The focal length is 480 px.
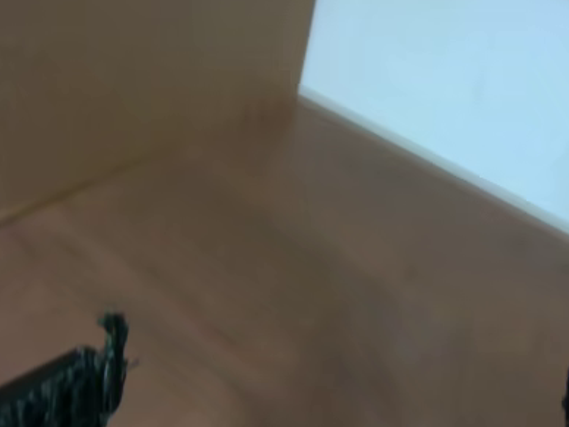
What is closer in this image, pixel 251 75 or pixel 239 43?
pixel 239 43

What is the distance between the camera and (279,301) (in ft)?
1.914

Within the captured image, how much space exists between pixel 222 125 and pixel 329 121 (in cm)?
22.0

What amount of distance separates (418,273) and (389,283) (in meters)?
0.053

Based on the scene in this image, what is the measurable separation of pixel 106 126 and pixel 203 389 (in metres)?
0.373

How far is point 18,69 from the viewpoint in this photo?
1.746ft

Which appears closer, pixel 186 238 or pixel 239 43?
pixel 186 238

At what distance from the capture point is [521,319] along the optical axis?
0.612 meters

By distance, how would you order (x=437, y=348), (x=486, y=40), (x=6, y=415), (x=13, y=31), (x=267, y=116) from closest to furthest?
(x=6, y=415)
(x=13, y=31)
(x=437, y=348)
(x=486, y=40)
(x=267, y=116)

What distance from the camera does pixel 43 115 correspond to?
58.3 cm

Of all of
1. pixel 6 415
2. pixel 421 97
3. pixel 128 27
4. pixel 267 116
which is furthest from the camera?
pixel 267 116

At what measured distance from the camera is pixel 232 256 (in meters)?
0.631

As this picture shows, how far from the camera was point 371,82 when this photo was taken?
0.883 m

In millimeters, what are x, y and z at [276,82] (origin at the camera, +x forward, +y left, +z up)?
(918, 13, 250)

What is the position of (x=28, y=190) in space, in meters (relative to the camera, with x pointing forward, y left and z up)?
(0.622, 0.310, 0.029)

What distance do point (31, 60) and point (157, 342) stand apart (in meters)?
0.329

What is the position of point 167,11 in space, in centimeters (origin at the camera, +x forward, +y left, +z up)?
(63.4, 14.9, 26.3)

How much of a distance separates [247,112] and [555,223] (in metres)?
0.589

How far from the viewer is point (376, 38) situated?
83.8cm

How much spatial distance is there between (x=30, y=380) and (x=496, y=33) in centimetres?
79.4

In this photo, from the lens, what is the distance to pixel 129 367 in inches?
19.53

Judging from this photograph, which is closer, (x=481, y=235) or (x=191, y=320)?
(x=191, y=320)

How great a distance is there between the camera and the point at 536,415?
50.3cm
